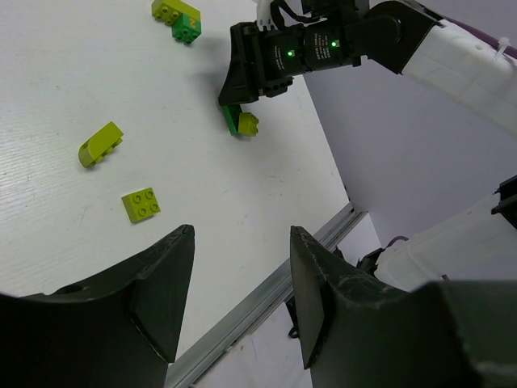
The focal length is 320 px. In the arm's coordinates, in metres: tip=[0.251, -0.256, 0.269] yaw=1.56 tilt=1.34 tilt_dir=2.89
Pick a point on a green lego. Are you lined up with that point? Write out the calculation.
Green lego: at (186, 27)
Going straight down, the gripper lands at: (67, 272)
Offset right in the picture: about 0.075 m
Offset up in the picture: about 0.349 m
Picture right, in the arm's axes = (cos(yaw), sin(yaw)) = (cos(1.56), sin(1.56)) = (0.011, 1.000)
Picture up, in the arm's axes = (-sin(yaw), cos(yaw)) = (-1.000, 0.011)
Move = offset right * picture right + offset up * picture up = 0.075 * (0.011, 1.000) + 0.349 * (-1.000, 0.011) = (-0.348, 0.079) m
New position = tip + move = (0.251, -0.256) + (-0.348, 0.079) = (-0.097, -0.177) m
Distance to move = sqrt((-0.348)^2 + 0.079^2) = 0.357 m
Lined up (within 0.02 m)? 0.357 >= 0.02, so no
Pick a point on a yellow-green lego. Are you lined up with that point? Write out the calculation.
Yellow-green lego: at (107, 139)
Going straight down, the gripper lands at: (67, 272)
Offset right in the picture: about 0.002 m
Offset up in the picture: about 0.138 m
Picture right, in the arm's axes = (cos(yaw), sin(yaw)) = (cos(1.56), sin(1.56)) = (0.011, 1.000)
Picture up, in the arm's axes = (-sin(yaw), cos(yaw)) = (-1.000, 0.011)
Move = offset right * picture right + offset up * picture up = 0.002 * (0.011, 1.000) + 0.138 * (-1.000, 0.011) = (-0.138, 0.004) m
New position = tip + move = (0.251, -0.256) + (-0.138, 0.004) = (0.113, -0.252) m
Distance to move = sqrt((-0.138)^2 + 0.004^2) = 0.138 m
Lined up (within 0.02 m)? 0.138 >= 0.02, so no
